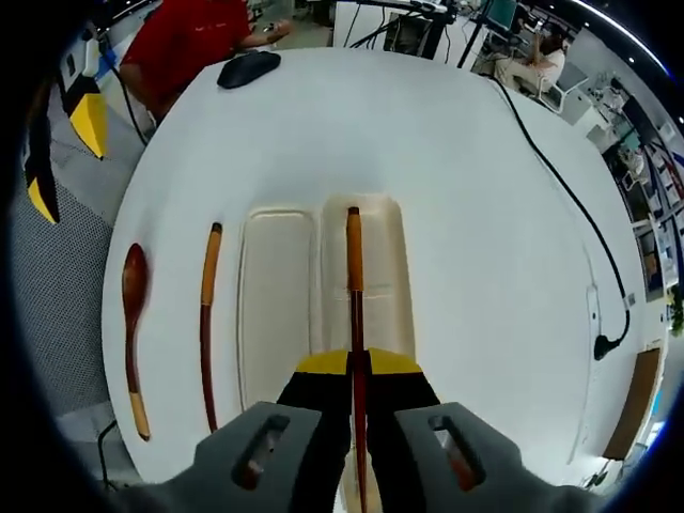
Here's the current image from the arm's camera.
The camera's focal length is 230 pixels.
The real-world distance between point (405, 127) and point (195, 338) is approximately 27.1cm.
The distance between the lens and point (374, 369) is 8.2cm.
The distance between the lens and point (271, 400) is 11.8cm.
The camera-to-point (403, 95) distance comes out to 23.4cm.
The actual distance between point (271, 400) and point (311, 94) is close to 30.1cm.
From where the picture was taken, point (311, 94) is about 21.8cm away.
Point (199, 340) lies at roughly 12.5cm from the camera.
